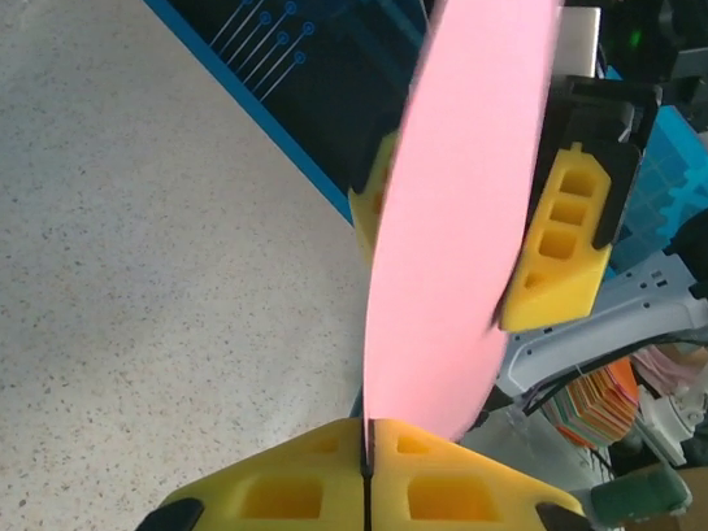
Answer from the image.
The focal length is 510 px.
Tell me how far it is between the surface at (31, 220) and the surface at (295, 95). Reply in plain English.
About 0.469 metres.
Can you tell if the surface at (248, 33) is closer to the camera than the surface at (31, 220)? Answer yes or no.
No
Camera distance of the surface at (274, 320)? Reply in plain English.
About 0.542 metres.
